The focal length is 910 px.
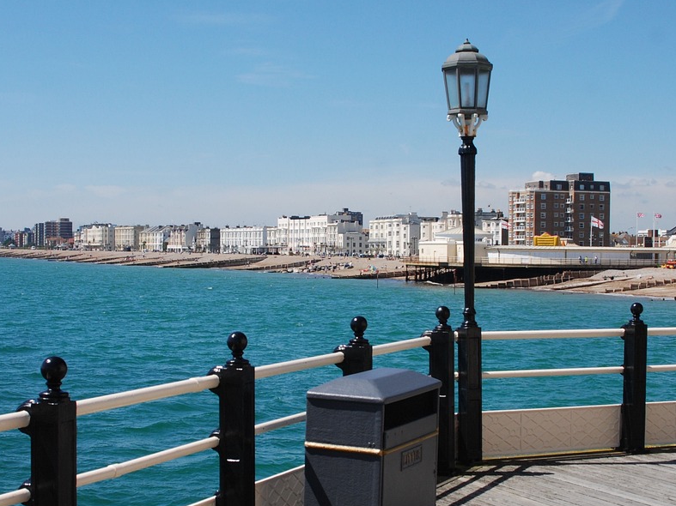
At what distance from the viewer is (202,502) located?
17.8ft

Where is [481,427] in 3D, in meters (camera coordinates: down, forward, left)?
(1.59, 8.21, -1.30)

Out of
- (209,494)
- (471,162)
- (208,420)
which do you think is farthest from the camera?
(208,420)

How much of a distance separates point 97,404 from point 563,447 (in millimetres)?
5290

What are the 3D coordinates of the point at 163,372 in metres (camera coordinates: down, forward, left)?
(4.83, 36.70, 7.02)

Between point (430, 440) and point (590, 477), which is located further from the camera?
point (590, 477)

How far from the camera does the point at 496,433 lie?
8413 millimetres

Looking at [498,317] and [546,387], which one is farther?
[498,317]

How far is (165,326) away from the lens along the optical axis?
203 ft

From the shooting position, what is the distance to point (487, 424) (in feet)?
27.4

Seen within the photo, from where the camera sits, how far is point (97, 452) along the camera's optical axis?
20770 mm

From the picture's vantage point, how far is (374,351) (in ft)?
23.5

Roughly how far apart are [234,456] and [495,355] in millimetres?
38935

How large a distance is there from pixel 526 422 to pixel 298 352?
36576mm

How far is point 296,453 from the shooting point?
67.6ft

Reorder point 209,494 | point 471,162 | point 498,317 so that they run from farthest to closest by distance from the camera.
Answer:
point 498,317 > point 209,494 > point 471,162

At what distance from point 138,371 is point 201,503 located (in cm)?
3261

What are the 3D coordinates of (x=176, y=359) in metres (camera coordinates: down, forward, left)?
(4.90, 41.64, 7.38)

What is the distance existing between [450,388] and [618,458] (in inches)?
77.8

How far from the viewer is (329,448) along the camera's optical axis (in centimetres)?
567

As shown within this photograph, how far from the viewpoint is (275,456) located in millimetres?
20152

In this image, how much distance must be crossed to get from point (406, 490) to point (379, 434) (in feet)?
1.83

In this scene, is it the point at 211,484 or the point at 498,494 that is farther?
the point at 211,484
